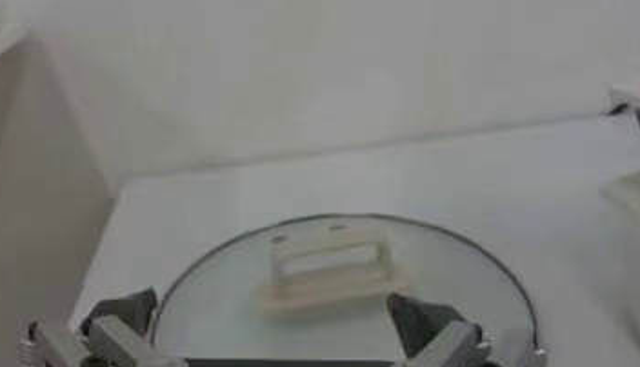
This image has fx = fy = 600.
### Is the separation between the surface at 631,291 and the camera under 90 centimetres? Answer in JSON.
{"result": true}

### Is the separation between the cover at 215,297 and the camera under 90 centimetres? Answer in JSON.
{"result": true}

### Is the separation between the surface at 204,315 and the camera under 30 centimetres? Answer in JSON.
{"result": false}

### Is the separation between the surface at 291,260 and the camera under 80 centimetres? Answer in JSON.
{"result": true}

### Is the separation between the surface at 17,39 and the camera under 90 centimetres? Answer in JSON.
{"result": true}

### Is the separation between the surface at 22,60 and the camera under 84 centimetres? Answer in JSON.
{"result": true}

